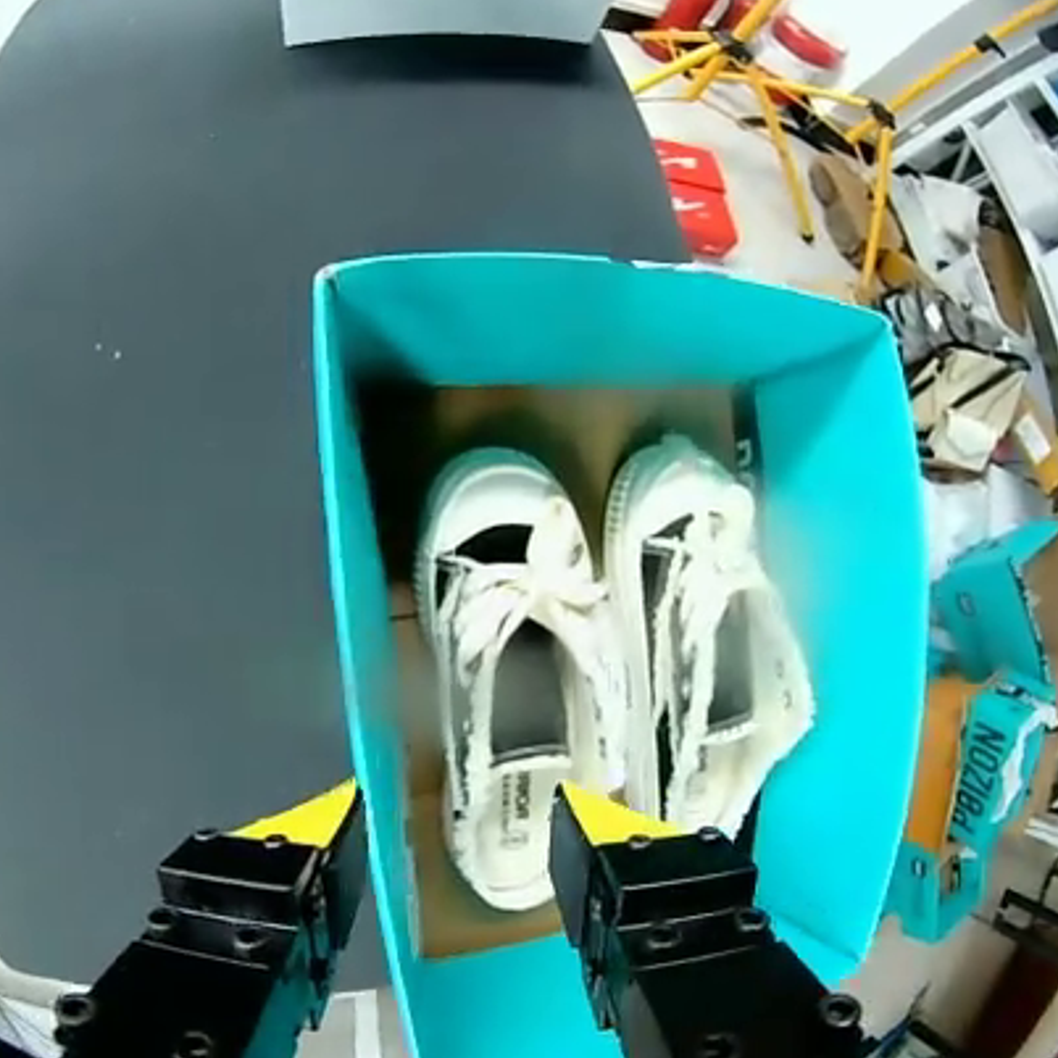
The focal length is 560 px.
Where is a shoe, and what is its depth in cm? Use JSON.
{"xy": [517, 614], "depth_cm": 24.7}
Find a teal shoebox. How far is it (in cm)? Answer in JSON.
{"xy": [503, 1035], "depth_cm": 25.9}
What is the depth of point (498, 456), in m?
0.286
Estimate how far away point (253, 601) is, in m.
0.314
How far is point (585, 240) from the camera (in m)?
0.338
